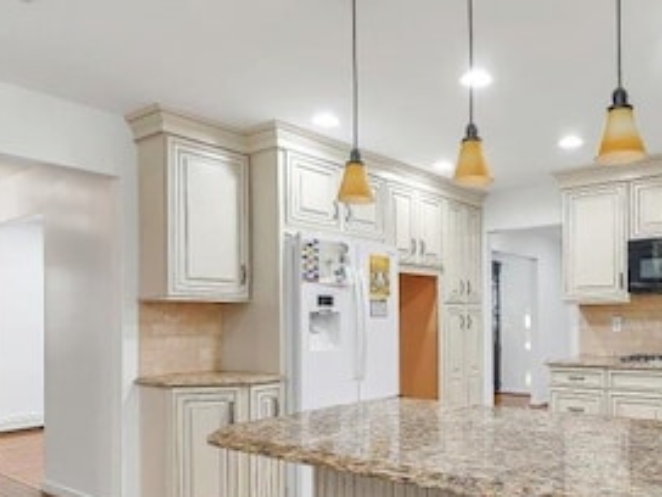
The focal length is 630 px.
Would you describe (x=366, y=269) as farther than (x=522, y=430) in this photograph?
Yes

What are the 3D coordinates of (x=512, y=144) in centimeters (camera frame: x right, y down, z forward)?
(128, -70, 435)

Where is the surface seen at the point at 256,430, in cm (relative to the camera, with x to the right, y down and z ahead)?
(-19, 51, 176)

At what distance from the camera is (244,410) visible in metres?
3.82

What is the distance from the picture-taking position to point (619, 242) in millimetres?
4477

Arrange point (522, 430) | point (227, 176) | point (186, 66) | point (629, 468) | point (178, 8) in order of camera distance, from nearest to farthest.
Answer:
point (629, 468) → point (522, 430) → point (178, 8) → point (186, 66) → point (227, 176)

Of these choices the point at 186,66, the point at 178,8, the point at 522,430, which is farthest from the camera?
the point at 186,66

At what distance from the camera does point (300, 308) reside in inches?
154

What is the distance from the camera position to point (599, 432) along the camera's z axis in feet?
4.95

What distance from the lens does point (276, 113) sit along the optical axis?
13.0 ft

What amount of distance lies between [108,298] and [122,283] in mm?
205

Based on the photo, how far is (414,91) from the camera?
348 cm

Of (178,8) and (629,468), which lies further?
(178,8)

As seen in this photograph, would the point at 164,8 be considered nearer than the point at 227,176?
Yes

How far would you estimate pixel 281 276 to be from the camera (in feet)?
13.2

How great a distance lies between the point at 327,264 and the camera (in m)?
4.04

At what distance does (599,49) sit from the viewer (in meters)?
2.84

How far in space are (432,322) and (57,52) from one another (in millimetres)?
3163

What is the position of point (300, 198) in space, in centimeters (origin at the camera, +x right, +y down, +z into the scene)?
(-15, -29, 423)

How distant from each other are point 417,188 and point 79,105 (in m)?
2.34

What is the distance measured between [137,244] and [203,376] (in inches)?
34.6

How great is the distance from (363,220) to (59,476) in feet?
9.30

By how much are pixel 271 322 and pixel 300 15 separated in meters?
1.92
